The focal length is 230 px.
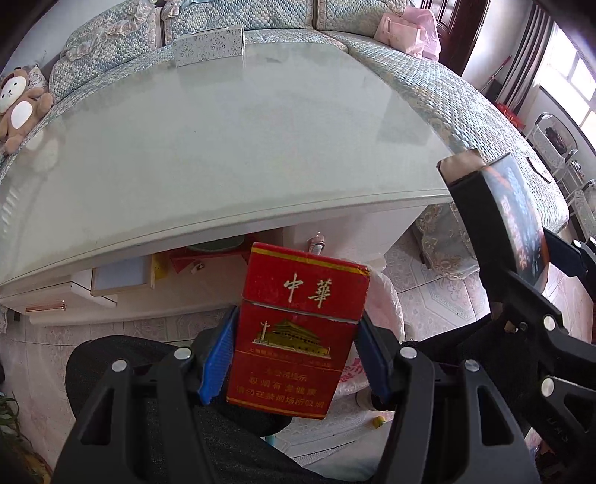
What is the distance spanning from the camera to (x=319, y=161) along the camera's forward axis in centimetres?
24.6

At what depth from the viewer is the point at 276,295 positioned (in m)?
0.10

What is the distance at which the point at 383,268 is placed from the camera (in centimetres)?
59.8

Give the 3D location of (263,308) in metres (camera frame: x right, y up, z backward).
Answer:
(-0.014, -0.026, -0.101)

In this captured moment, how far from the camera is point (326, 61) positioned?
42.0 centimetres

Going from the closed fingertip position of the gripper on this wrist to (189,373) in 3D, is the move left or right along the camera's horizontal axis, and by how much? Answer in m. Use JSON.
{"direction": "left", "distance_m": 0.038}

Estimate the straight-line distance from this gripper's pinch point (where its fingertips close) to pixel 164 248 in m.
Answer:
0.16

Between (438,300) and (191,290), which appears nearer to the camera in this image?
(191,290)

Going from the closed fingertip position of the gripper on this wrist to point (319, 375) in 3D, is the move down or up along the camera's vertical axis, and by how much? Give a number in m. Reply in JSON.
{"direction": "down", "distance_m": 0.027}

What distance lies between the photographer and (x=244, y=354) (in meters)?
0.10

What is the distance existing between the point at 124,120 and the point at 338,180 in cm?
40.8

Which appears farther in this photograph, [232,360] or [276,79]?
[276,79]

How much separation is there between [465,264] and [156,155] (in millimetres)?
695

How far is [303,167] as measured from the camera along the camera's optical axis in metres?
0.24

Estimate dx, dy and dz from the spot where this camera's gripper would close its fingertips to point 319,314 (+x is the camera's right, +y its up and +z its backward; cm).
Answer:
(1.1, 0.6, 3.0)

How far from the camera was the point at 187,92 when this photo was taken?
324mm

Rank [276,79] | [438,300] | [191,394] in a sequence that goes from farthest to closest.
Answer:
[438,300]
[276,79]
[191,394]

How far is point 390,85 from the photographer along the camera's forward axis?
0.58 meters

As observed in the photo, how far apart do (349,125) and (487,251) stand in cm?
27.0

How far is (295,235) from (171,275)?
392 mm

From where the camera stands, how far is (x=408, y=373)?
6.5 centimetres

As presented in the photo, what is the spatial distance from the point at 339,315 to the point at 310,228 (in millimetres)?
261

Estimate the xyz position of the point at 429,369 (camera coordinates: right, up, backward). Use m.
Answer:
(0.048, -0.042, -0.063)

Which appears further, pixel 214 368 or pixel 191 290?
pixel 191 290

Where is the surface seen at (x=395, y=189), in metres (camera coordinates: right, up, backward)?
(0.115, 0.069, -0.239)

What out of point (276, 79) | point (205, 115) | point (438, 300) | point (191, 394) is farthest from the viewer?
point (438, 300)

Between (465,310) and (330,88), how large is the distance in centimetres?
83.1
